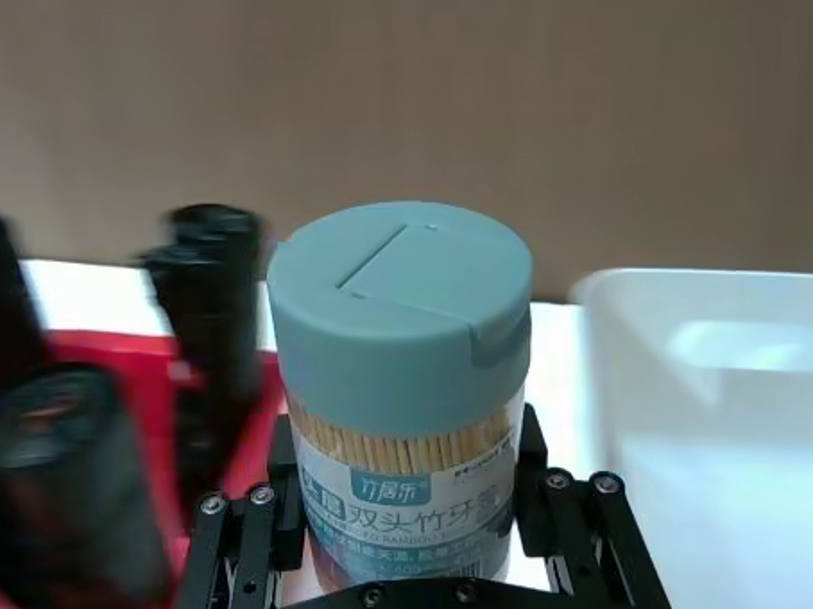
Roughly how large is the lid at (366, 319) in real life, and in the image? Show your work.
True span ~ 4.1 cm
Edge pixels: (274, 319), (529, 319)
Span in the image = 529 - 274 = 255 px
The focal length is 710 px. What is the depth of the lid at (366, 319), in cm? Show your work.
Depth = focal length * true span / span in the image = 710 * 4.1 / 255 = 11.4 cm
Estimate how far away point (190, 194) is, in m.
0.541
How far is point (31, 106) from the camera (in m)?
0.528
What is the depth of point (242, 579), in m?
0.123
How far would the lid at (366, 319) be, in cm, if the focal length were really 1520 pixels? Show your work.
Depth = focal length * true span / span in the image = 1520 * 4.1 / 255 = 24.4 cm
